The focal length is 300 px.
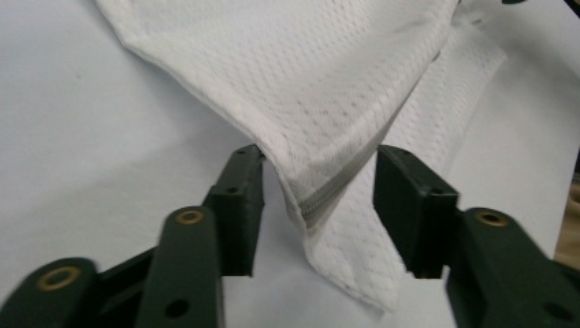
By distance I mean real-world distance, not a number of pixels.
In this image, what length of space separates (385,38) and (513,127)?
147mm

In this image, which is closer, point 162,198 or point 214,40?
point 162,198

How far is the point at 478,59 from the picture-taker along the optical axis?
25.6 cm

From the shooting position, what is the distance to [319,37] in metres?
0.175

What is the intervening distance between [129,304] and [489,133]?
0.842 feet

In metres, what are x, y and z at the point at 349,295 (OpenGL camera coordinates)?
(0.026, -0.058, -0.130)

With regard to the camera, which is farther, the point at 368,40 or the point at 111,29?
the point at 368,40

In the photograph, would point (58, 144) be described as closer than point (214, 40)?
Yes

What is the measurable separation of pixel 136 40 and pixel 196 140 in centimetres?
5.1

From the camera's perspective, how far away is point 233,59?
0.145 meters

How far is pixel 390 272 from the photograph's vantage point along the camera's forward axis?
0.132m

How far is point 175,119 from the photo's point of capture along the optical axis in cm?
12.6

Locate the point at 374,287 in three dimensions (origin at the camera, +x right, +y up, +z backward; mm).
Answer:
(36, -53, -127)

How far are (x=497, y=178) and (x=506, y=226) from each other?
18.0 cm

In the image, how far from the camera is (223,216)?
74 millimetres

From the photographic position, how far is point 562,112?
290mm

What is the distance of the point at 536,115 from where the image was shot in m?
0.268
